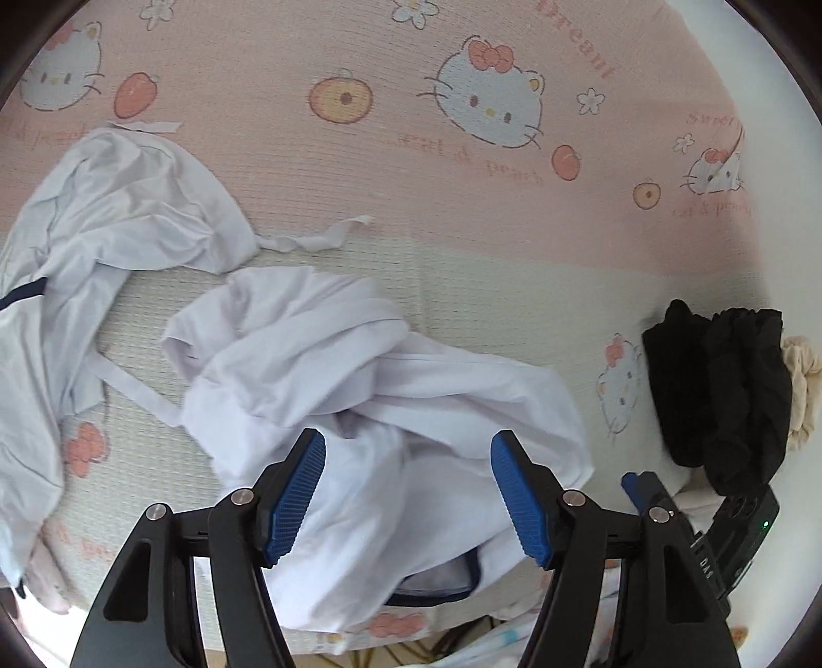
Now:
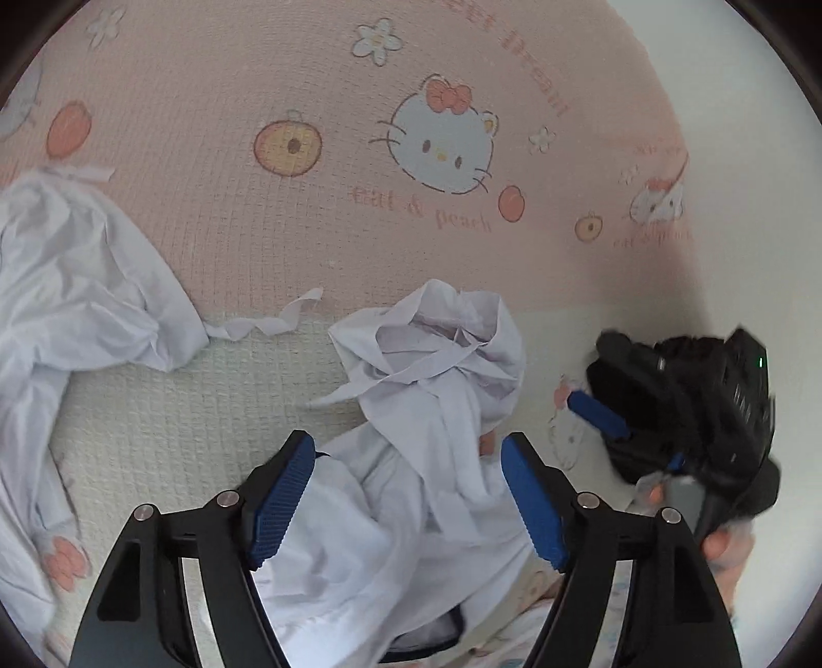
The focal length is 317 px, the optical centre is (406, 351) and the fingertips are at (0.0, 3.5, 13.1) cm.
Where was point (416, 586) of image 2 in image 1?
[419, 522]
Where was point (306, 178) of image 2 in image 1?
[358, 125]
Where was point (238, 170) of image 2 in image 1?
[294, 118]
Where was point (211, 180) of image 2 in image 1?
[269, 125]
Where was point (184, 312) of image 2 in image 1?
[238, 226]
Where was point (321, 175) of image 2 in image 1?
[372, 123]
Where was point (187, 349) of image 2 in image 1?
[238, 255]
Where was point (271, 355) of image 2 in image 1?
[317, 266]
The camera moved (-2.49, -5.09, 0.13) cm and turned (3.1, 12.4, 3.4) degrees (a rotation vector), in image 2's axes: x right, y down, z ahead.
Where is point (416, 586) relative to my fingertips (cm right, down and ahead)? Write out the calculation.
Same point in image 1: (419, 522)
Lens distortion: too large to triangulate
Estimated depth ≈ 18.3 cm
Right of the camera ≈ 0.7 cm
Down from the camera ≈ 16.9 cm
From the fingertips = (right, down, depth) − fingertips = (0.7, 16.9, 18.3) − (0.0, 3.5, 13.1) = (0.7, 13.4, 5.2) cm
Between the fingers? no
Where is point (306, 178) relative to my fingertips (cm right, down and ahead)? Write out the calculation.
Same point in image 1: (358, 125)
Lens distortion: too large to triangulate
Estimated depth ≈ 25.7 cm
Right of the camera ≈ -9.5 cm
Down from the camera ≈ -16.3 cm
From the fingertips = (right, down, depth) − fingertips = (-9.5, -16.3, 25.7) − (0.0, 3.5, 13.1) = (-9.5, -19.8, 12.6) cm
Between the fingers? no
